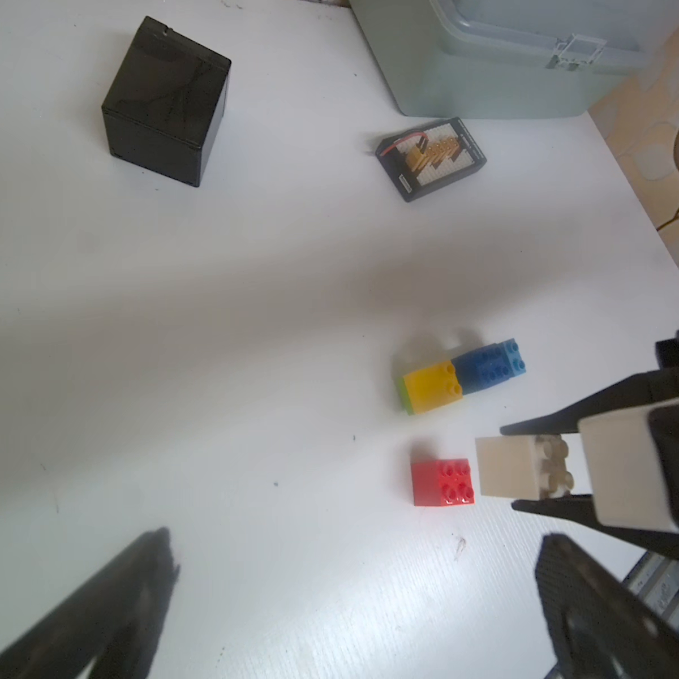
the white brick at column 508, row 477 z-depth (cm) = 21.4
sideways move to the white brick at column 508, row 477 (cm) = 8.6 to the right
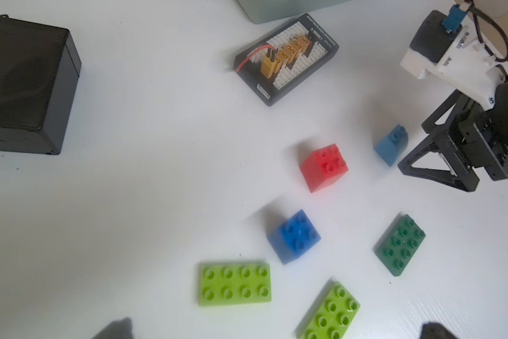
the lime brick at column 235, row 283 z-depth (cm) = 26.2
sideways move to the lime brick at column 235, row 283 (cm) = 3.6 to the left
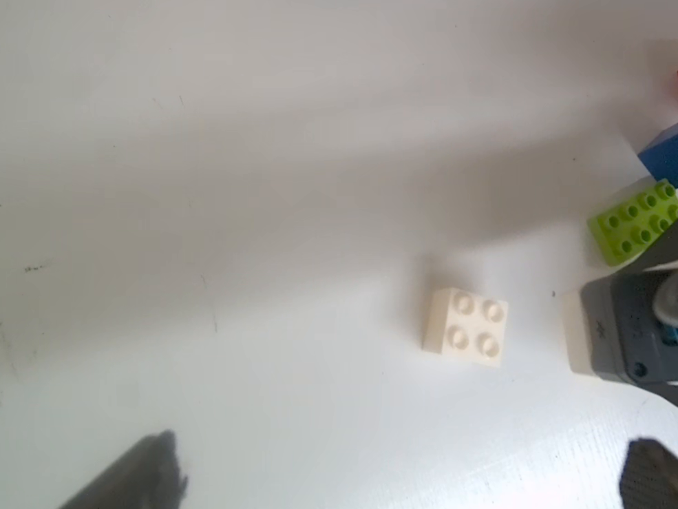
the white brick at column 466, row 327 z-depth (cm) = 22.7
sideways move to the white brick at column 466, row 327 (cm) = 3.2 to the right
